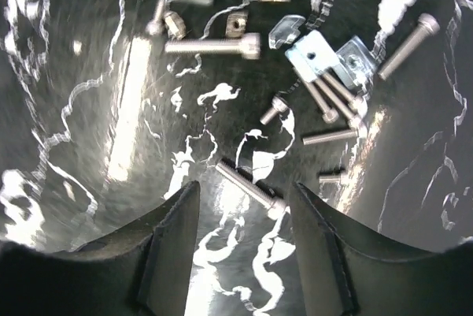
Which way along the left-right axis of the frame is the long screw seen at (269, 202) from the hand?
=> Right
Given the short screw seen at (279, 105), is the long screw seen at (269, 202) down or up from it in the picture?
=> Down
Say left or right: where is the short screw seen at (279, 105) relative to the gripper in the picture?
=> Right
